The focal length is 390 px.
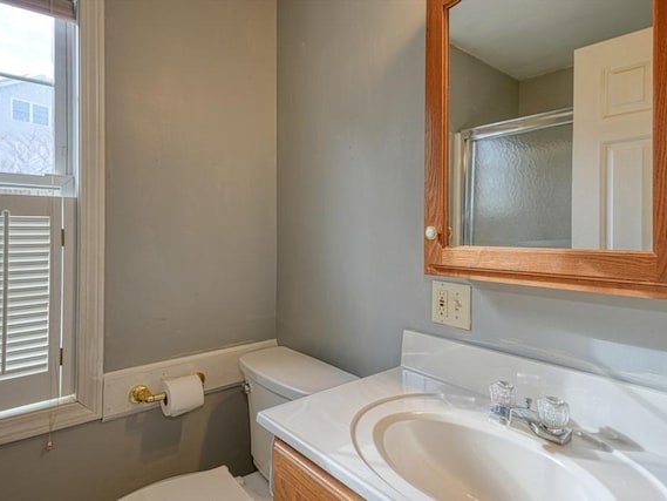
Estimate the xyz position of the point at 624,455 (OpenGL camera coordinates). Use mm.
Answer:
(502, -354, -656)

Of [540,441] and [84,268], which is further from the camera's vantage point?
[84,268]

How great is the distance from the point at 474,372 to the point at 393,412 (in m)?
0.24

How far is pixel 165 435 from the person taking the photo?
1.41 m

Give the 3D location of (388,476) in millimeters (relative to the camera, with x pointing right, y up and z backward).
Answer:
(89, -363, -626)

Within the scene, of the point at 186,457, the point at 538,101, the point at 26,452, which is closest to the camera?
the point at 538,101

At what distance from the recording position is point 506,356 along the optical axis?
0.89m

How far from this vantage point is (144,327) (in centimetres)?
136

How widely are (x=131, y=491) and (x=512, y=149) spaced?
1561 millimetres

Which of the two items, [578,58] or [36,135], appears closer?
[578,58]

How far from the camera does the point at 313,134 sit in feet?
4.82

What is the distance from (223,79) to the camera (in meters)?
1.51

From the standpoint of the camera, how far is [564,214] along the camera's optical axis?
76 cm

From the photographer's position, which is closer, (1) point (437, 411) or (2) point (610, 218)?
(2) point (610, 218)

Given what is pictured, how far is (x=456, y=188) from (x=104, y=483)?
4.64ft

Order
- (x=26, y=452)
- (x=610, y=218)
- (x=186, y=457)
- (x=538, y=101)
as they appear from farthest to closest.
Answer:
(x=186, y=457), (x=26, y=452), (x=538, y=101), (x=610, y=218)

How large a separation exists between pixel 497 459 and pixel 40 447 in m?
1.27

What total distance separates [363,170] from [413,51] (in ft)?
1.22

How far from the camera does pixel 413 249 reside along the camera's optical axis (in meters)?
1.13

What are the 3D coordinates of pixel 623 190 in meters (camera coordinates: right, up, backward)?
(0.50, 0.10, -0.66)

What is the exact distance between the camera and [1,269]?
3.71 feet

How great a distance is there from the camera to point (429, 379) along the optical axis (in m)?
1.02

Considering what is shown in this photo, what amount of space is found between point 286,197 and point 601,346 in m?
1.20
